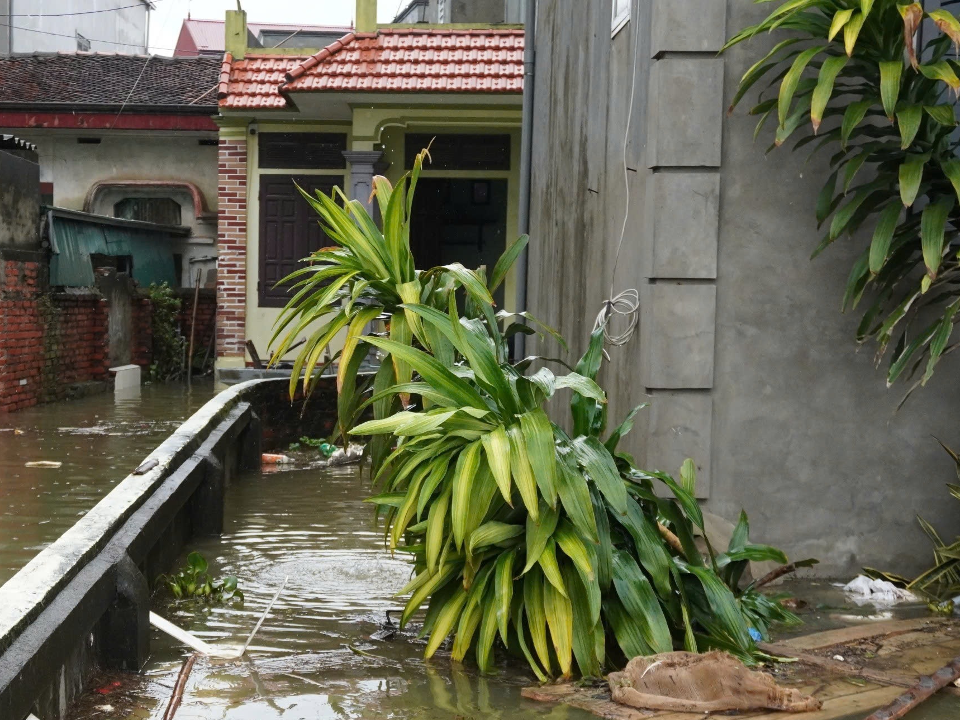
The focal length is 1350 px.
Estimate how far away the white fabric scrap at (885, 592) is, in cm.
633.2
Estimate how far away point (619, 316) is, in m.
6.66
